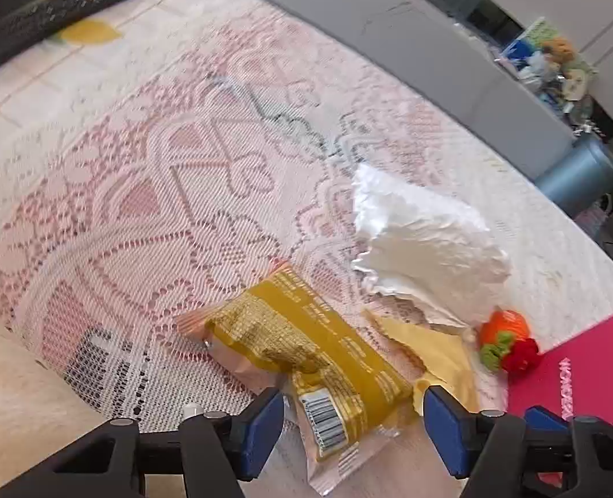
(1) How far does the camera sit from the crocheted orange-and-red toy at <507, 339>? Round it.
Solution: about 30cm
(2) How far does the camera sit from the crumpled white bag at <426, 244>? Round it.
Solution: about 27cm
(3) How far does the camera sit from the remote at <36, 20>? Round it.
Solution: about 28cm
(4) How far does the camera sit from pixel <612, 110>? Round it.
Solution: about 163cm
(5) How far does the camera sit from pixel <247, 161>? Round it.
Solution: about 31cm
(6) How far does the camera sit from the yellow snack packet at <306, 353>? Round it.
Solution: about 20cm
